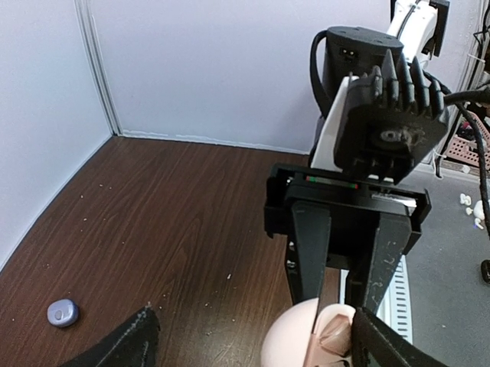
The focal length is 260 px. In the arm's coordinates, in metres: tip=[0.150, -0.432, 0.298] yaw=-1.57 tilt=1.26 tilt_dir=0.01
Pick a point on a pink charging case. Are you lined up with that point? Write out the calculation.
Pink charging case: at (285, 350)
Where the gripper would land if lowered vertically: below the image
Offset right in the image ≈ 0.011 m
Offset up in the image ≈ -0.012 m, after correcting for the viewing angle (in raw pixels, the point is above the landing spot)
Image right, in the arm's axes = (cos(yaw), sin(yaw)) = (cos(-1.57), sin(-1.57)) = (0.001, -1.000)
Image up, in the arm's axes = (-sin(yaw), cos(yaw)) = (1.000, 0.001)
Move = offset right × image right + offset up × image up = 0.011 × (0.001, -1.000) + (-0.012) × (1.000, 0.001) = (-0.012, -0.011) m
Goal = tip + move = (0.150, -0.432) + (-0.012, -0.011) = (0.138, -0.443) m
Length of the move = √((-0.012)² + (-0.011)²) = 0.016 m
Lined up (within 0.02 m)? 0.016 < 0.02, so yes
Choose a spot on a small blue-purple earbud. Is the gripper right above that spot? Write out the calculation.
Small blue-purple earbud: at (63, 312)
Where the gripper would land if lowered vertically: below the image
Offset right in the image ≈ -0.325 m
Offset up in the image ≈ 0.064 m
Image right, in the arm's axes = (cos(yaw), sin(yaw)) = (cos(-1.57), sin(-1.57)) = (0.001, -1.000)
Image up, in the arm's axes = (-sin(yaw), cos(yaw)) = (1.000, 0.001)
Move = offset right × image right + offset up × image up = -0.325 × (0.001, -1.000) + 0.064 × (1.000, 0.001) = (0.064, 0.325) m
Goal = tip + move = (0.150, -0.432) + (0.064, 0.325) = (0.214, -0.107) m
Length of the move = √(0.064² + 0.325²) = 0.331 m
Lined up (within 0.02 m)? 0.331 ≥ 0.02, so no
